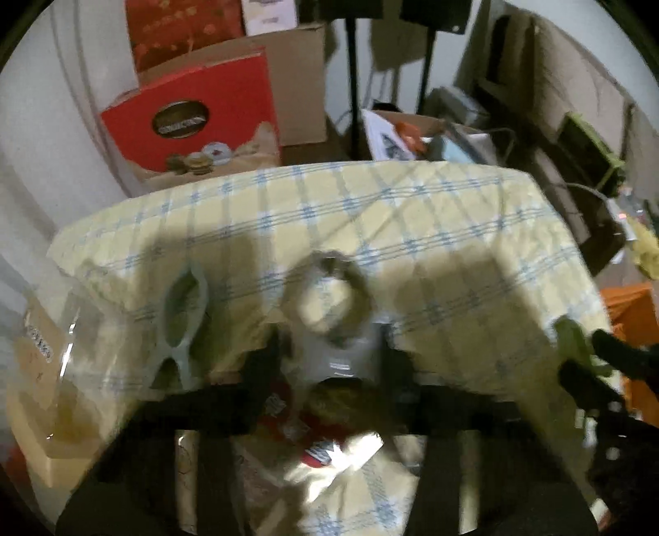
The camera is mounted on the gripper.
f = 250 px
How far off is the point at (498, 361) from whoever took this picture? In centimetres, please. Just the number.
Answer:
11.2
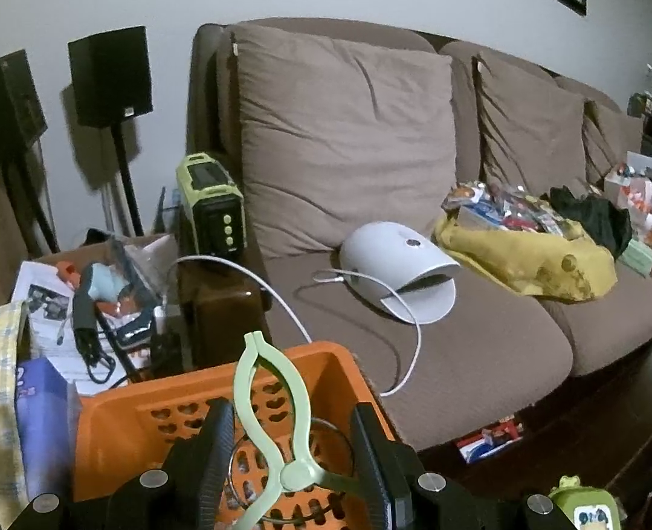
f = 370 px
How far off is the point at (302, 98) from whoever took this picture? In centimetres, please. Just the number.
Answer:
70.7
